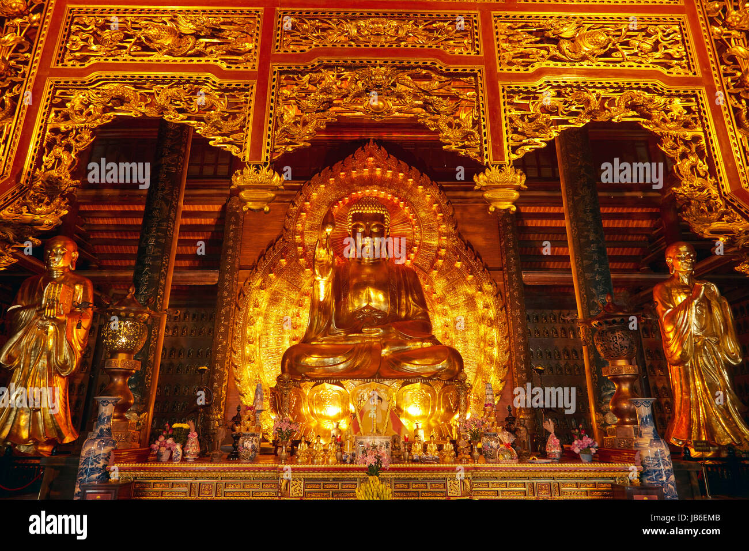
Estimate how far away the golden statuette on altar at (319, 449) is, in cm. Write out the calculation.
Endpoints: (318, 435), (318, 464)
Real size: about 25.9 cm
Apparent size = 464 - 435 = 29 px
Focal length: about 530 px
Depth = focal length * real size / apparent size = 530 * 25.9 / 29 = 473.3 cm
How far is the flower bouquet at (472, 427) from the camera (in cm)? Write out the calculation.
Endpoints: (457, 428), (490, 428)
Real size: about 30.0 cm
Apparent size = 490 - 457 = 33 px
Depth = focal length * real size / apparent size = 530 * 30.0 / 33 = 481.8 cm
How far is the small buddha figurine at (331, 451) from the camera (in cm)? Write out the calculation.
Endpoints: (331, 438), (332, 464)
Real size: about 23.2 cm
Apparent size = sqrt((332 - 331)^2 + (464 - 438)^2) = 26 px
Depth = focal length * real size / apparent size = 530 * 23.2 / 26 = 472.9 cm
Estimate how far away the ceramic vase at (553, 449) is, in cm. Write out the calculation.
Endpoints: (554, 432), (553, 461)
Real size: about 25.9 cm
Apparent size = sqrt((554 - 553)^2 + (461 - 432)^2) = 29 px
Depth = focal length * real size / apparent size = 530 * 25.9 / 29 = 473.3 cm
